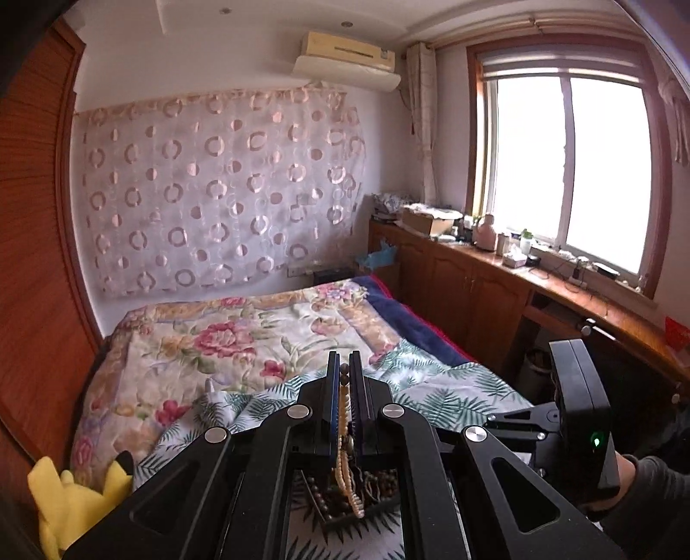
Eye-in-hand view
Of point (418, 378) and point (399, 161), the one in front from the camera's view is point (418, 378).
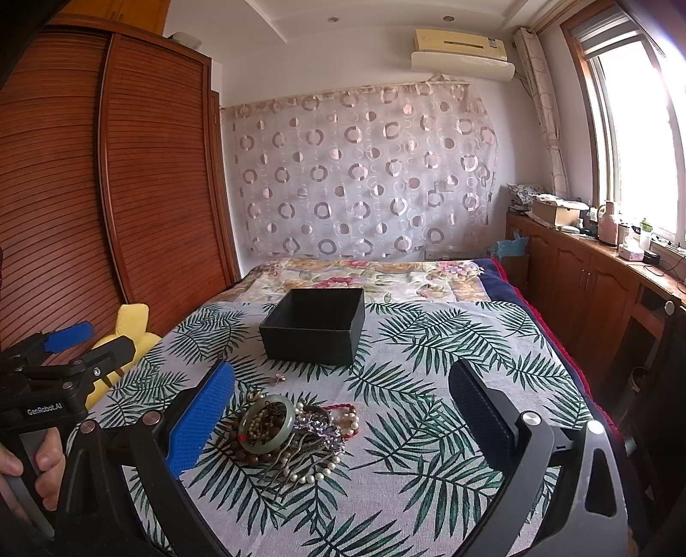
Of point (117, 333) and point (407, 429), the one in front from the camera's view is point (407, 429).
